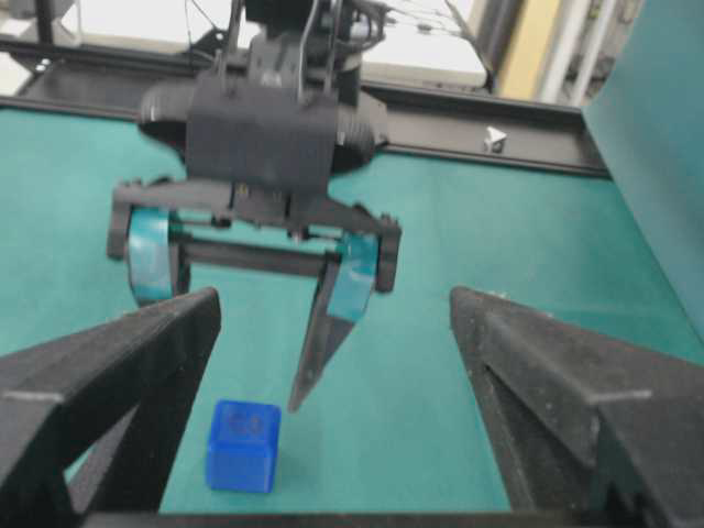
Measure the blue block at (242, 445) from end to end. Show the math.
Actual size: about 5.1 cm
Edges: (238, 491), (246, 403)
Apparent size = sqrt((246 - 238)^2 + (491 - 403)^2) = 88 px
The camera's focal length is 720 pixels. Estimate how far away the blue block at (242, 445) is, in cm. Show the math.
Distance = focal length * actual size / apparent size = 720 * 5.1 / 88 = 41.7 cm
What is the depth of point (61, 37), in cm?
83.1
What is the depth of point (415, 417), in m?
0.49
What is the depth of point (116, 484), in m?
0.12
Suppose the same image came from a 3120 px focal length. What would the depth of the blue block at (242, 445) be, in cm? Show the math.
Distance = focal length * actual size / apparent size = 3120 * 5.1 / 88 = 180.8 cm
